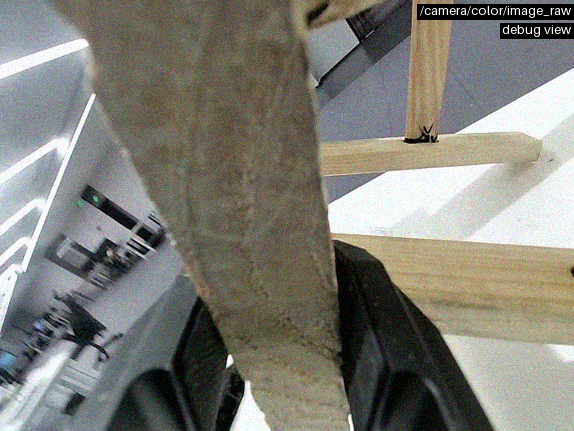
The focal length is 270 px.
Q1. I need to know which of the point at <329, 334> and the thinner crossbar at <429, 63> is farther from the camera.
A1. The thinner crossbar at <429, 63>

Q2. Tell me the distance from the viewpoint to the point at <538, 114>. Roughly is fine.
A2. 27 cm

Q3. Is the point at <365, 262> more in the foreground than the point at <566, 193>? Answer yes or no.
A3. Yes

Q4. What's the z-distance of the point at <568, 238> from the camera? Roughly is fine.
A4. 18 cm

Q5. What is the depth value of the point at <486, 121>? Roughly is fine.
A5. 32 cm

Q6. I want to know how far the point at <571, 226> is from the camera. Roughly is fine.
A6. 19 cm

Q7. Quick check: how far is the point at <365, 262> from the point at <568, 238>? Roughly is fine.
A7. 20 cm

